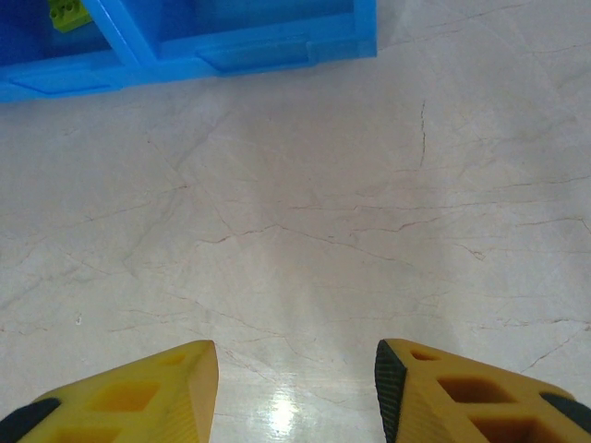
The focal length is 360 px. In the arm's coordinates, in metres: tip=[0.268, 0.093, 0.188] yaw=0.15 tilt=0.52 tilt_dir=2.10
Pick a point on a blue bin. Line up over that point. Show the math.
Blue bin: pixel (138, 41)
Where the gripper would land: (346, 274)
Offset right in the image ~ -0.122 m
Offset up in the image ~ 0.153 m
Image right, in the arm's axes = (cos(yaw), sin(yaw)) = (cos(0.15), sin(0.15)) = (0.989, 0.149)
Image up, in the arm's axes = (-sin(yaw), cos(yaw)) = (-0.149, 0.989)
Move = offset right * image right + offset up * image up = -0.122 * (0.989, 0.149) + 0.153 * (-0.149, 0.989) = (-0.143, 0.133) m
Target = tip + move = (0.268, 0.093) + (-0.143, 0.133) = (0.125, 0.226) m
Distance to move = sqrt((-0.143)**2 + 0.133**2) = 0.195 m
Lined up to begin with (within 0.02 m)? 0.195 >= 0.02, so no
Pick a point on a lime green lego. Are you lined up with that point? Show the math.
Lime green lego: pixel (68, 16)
Where the gripper would land: (346, 274)
Offset right in the image ~ -0.226 m
Offset up in the image ~ 0.215 m
Image right, in the arm's axes = (cos(yaw), sin(yaw)) = (cos(0.15), sin(0.15)) = (0.989, 0.149)
Image up, in the arm's axes = (-sin(yaw), cos(yaw)) = (-0.149, 0.989)
Move = offset right * image right + offset up * image up = -0.226 * (0.989, 0.149) + 0.215 * (-0.149, 0.989) = (-0.256, 0.179) m
Target = tip + move = (0.268, 0.093) + (-0.256, 0.179) = (0.012, 0.272) m
Distance to move = sqrt((-0.256)**2 + 0.179**2) = 0.312 m
Lined up (within 0.02 m)? 0.312 >= 0.02, so no
